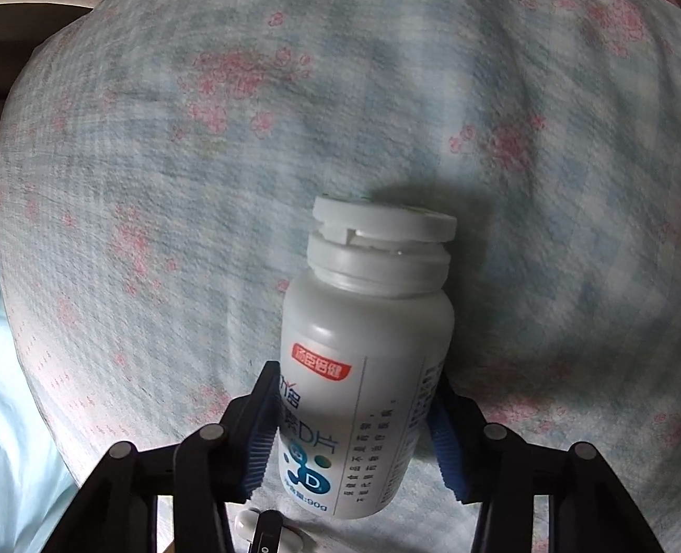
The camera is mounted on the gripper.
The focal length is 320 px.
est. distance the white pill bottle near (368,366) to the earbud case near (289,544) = 8.4 inches
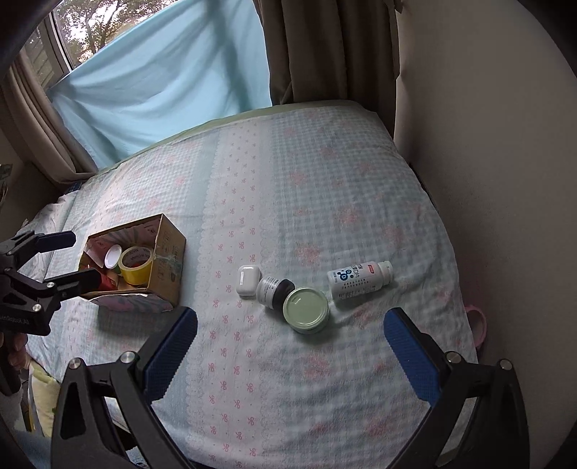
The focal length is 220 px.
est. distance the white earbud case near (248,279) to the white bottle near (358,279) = 7.6 inches
